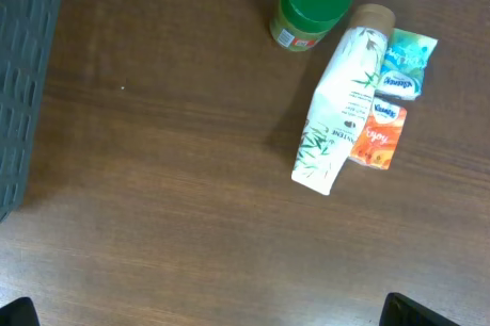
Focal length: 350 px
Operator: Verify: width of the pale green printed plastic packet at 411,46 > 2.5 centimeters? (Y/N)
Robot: Y.
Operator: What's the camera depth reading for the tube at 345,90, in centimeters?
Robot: 37.9 centimeters.
